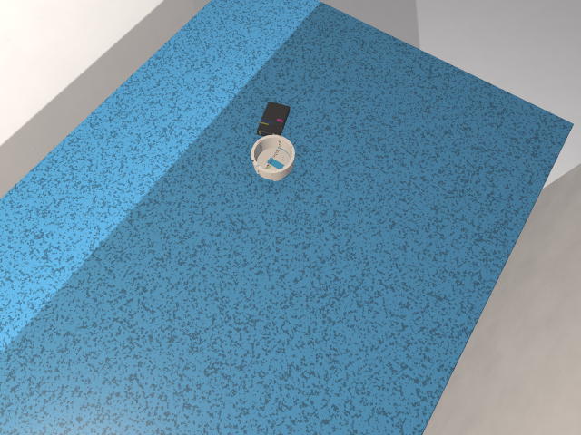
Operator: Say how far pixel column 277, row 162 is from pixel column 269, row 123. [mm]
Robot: 73
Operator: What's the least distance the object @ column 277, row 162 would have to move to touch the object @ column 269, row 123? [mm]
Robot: 11
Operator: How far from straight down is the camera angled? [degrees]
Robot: 21
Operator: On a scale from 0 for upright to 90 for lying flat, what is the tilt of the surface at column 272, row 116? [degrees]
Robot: 90
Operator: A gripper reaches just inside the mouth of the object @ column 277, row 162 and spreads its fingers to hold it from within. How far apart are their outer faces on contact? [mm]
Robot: 61
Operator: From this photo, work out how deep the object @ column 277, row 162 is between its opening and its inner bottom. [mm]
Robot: 29
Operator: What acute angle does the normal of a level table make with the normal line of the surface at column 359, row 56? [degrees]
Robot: 0
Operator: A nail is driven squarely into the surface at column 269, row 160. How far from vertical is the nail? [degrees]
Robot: 0
